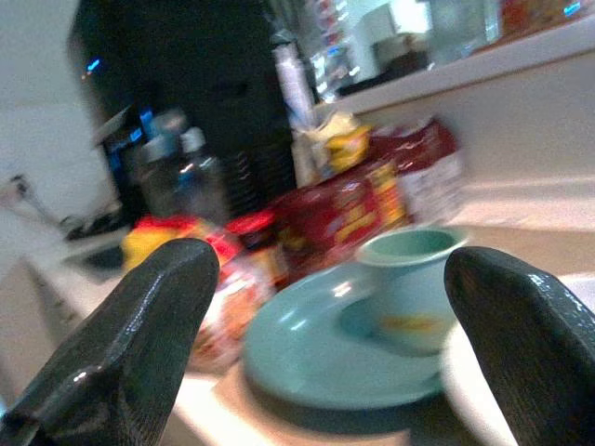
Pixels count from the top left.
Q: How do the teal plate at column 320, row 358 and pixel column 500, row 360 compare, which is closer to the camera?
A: Pixel column 500, row 360
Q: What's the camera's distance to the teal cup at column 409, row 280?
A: 27.7 cm
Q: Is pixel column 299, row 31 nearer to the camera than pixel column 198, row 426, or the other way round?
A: Pixel column 198, row 426
